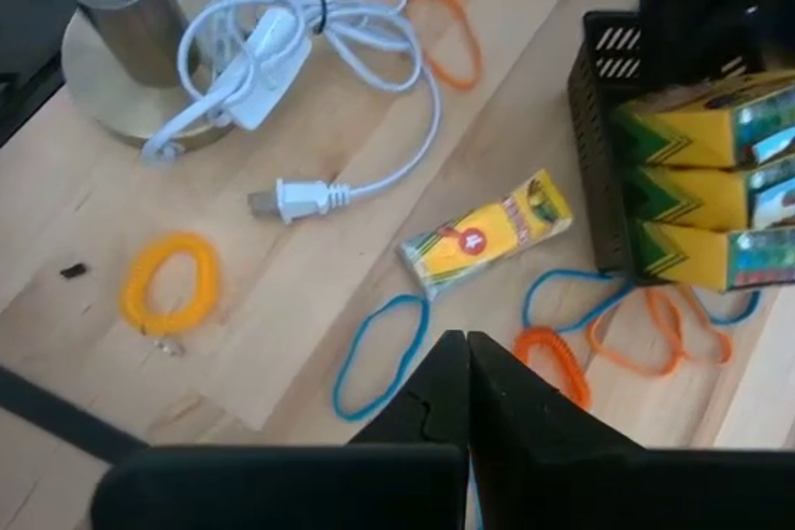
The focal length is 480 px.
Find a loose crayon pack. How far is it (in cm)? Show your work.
Location: (488, 237)
Edge pixels: (414, 274), (561, 196)
Size in pixels = sqrt((561 - 414)**2 + (274 - 196)**2) = 166 px
Real size ~ 9.6 cm
Distance from the camera = focal length * real size / size in pixels = 480 * 9.6 / 166 = 27.8 cm
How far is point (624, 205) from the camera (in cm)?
26.0
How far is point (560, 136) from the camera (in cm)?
30.6
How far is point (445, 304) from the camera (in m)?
0.274
